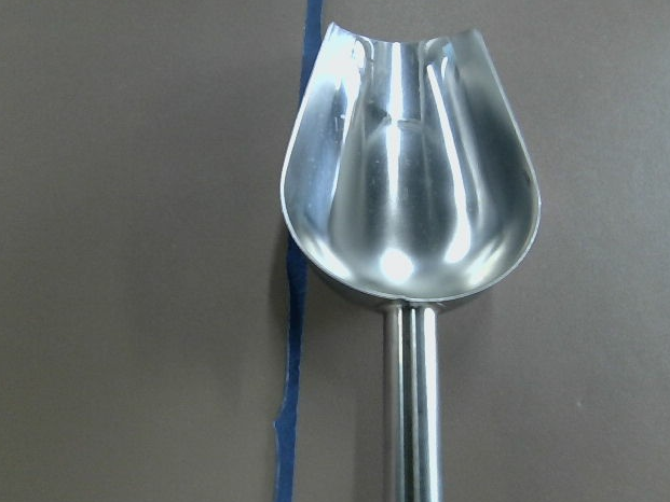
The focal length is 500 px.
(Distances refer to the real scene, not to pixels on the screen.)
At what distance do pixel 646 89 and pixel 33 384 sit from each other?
1.056 feet

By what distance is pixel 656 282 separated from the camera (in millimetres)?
227

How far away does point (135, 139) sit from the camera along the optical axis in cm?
24.4

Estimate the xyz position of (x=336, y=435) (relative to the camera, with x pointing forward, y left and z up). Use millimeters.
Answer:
(209, 0, -77)

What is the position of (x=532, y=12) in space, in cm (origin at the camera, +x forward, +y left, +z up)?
(26.3, -10.5, 12.7)

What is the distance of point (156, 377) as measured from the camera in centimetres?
21.5

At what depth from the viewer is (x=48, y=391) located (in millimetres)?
214

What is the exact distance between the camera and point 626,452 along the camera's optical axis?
0.683ft

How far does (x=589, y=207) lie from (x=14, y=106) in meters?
0.285

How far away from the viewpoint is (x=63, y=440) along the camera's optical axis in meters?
0.209

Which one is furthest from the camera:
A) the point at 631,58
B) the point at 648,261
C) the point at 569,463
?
the point at 631,58

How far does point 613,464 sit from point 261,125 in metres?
0.218

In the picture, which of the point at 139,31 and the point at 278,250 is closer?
the point at 278,250

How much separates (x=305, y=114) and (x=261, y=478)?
15.3 centimetres

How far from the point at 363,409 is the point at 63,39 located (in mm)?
239

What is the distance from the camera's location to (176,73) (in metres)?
0.253

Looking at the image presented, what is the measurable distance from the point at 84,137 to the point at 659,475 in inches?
11.79

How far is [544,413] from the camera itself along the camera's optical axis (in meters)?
0.212

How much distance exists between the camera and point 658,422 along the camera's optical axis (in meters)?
0.211

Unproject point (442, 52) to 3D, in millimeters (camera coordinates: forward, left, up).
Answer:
(243, -53, 97)

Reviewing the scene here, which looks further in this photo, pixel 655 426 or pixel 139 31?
pixel 139 31

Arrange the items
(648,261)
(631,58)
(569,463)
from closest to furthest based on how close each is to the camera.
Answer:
(569,463)
(648,261)
(631,58)
